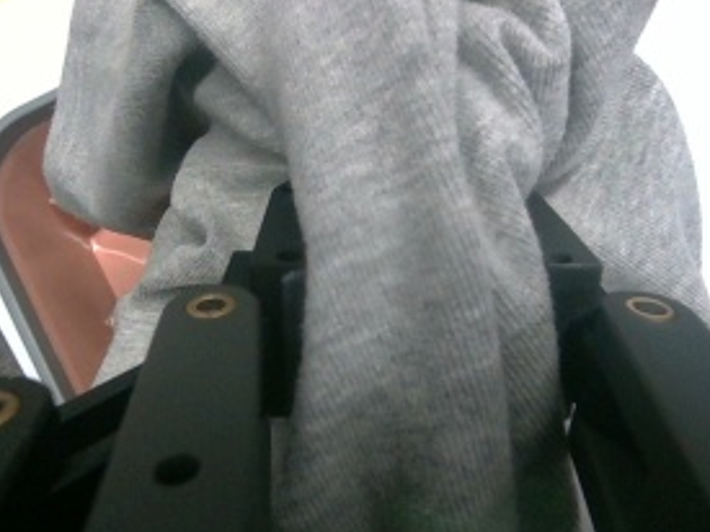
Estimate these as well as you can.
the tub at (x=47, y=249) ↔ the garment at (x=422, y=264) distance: 22 cm
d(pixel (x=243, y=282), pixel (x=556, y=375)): 5 cm
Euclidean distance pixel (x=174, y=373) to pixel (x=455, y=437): 3 cm
